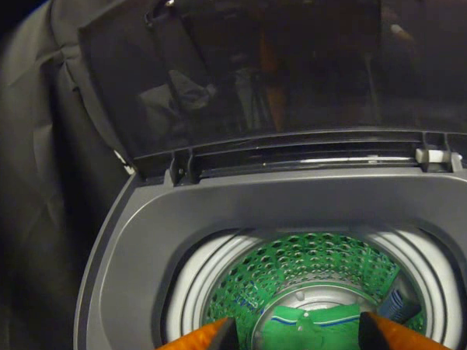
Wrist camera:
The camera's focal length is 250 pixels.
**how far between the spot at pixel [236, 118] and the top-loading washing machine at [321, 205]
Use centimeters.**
approximately 10.9 centimetres

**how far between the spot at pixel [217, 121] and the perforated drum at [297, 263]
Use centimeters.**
approximately 16.7 centimetres

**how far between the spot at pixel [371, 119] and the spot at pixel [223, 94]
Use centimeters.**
approximately 12.0 centimetres

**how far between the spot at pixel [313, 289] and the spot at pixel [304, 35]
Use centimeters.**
approximately 25.6 centimetres

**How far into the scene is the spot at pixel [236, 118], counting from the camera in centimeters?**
approximately 21.2 centimetres

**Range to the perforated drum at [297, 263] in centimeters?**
approximately 22.3 centimetres

